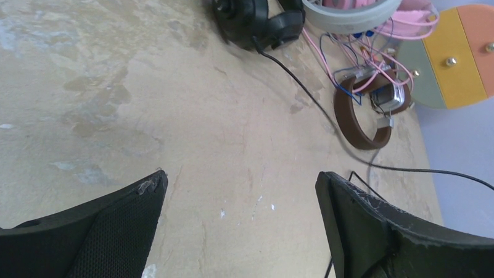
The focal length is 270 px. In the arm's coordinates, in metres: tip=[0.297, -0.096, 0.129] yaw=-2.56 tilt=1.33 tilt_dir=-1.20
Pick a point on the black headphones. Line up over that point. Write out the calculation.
Black headphones: pixel (240, 1)
Going straight down, the gripper lands at: (163, 203)
Offset right in the picture ≈ 0.028 m
Offset up in the picture ≈ 0.212 m
Picture right, in the arm's axes = (cos(yaw), sin(yaw)) = (cos(-2.56), sin(-2.56)) = (-0.836, -0.549)
Picture up, in the arm's axes = (-sin(yaw), cos(yaw)) = (0.549, -0.836)
Move = offset right × picture right + offset up × picture up = 0.028 × (-0.836, -0.549) + 0.212 × (0.549, -0.836) = (0.093, -0.193) m
New position = tip + move = (0.297, -0.096) + (0.093, -0.193) = (0.390, -0.289) m
Distance to move = √(0.093² + (-0.193)²) = 0.214 m
Lined up already (within 0.02 m)? 0.214 ≥ 0.02, so no
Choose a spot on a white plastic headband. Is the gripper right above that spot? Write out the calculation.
White plastic headband: pixel (336, 21)
Going straight down, the gripper lands at: (163, 203)
Offset right in the picture ≈ 0.204 m
Offset up in the picture ≈ 0.293 m
Picture right, in the arm's axes = (cos(yaw), sin(yaw)) = (cos(-2.56), sin(-2.56)) = (-0.836, -0.549)
Picture up, in the arm's axes = (-sin(yaw), cos(yaw)) = (0.549, -0.836)
Move = offset right × picture right + offset up × picture up = 0.204 × (-0.836, -0.549) + 0.293 × (0.549, -0.836) = (-0.010, -0.357) m
New position = tip + move = (0.297, -0.096) + (-0.010, -0.357) = (0.287, -0.453) m
Distance to move = √((-0.010)² + (-0.357)²) = 0.357 m
Lined up (within 0.02 m)? 0.357 ≥ 0.02, so no
